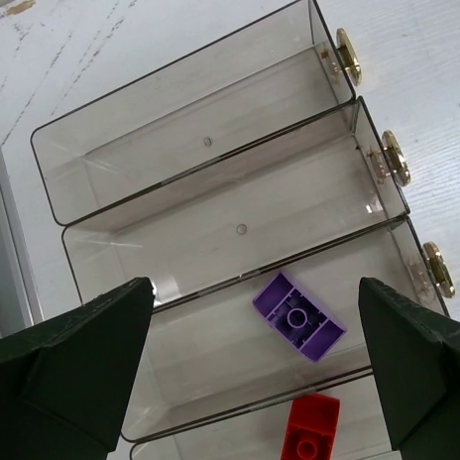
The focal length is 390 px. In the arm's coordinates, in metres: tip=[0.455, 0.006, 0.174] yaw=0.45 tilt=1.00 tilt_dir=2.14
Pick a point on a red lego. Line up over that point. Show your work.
Red lego: at (311, 426)
Spot straight below the gripper: (291, 284)
Gap right in the picture ≈ 0.012 m
Gap up in the picture ≈ -0.093 m
Picture right, in the arm's axes = (cos(yaw), sin(yaw)) = (cos(0.45), sin(0.45)) = (0.900, 0.435)
Picture up, in the arm's axes = (-sin(yaw), cos(yaw)) = (-0.435, 0.900)
Move = gap right × picture right + gap up × picture up = 0.012 × (0.900, 0.435) + (-0.093) × (-0.435, 0.900) = (0.051, -0.078) m
Target = tip + move = (0.455, 0.006) + (0.051, -0.078) = (0.506, -0.072) m
Distance to move = √(0.051² + (-0.078)²) = 0.093 m
Already lined up (within 0.02 m)? 0.093 ≥ 0.02, so no
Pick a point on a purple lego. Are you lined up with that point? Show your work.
Purple lego: at (311, 331)
Spot straight below the gripper: (291, 284)
Gap right in the picture ≈ 0.013 m
Gap up in the picture ≈ -0.032 m
Picture right, in the arm's axes = (cos(yaw), sin(yaw)) = (cos(0.45), sin(0.45)) = (0.900, 0.435)
Picture up, in the arm's axes = (-sin(yaw), cos(yaw)) = (-0.435, 0.900)
Move = gap right × picture right + gap up × picture up = 0.013 × (0.900, 0.435) + (-0.032) × (-0.435, 0.900) = (0.026, -0.023) m
Target = tip + move = (0.455, 0.006) + (0.026, -0.023) = (0.481, -0.017) m
Distance to move = √(0.026² + (-0.023)²) = 0.035 m
Lined up (within 0.02 m)? 0.035 ≥ 0.02, so no
